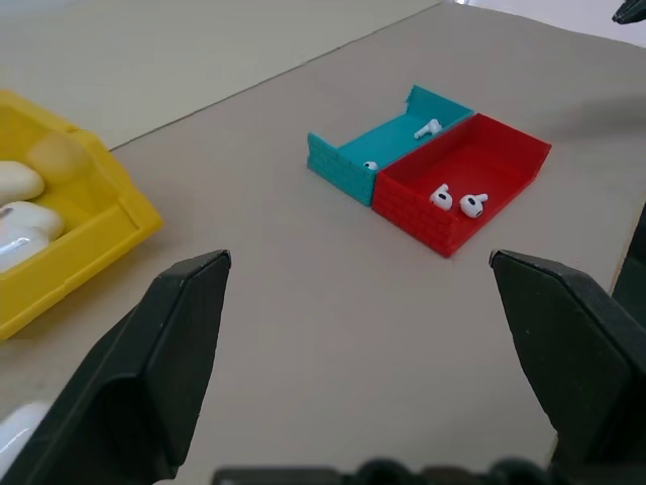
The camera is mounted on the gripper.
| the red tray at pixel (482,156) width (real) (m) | 0.078 |
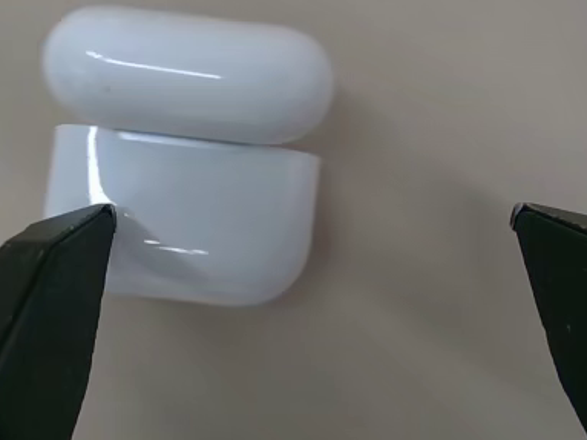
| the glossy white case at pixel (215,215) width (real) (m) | 0.028 |
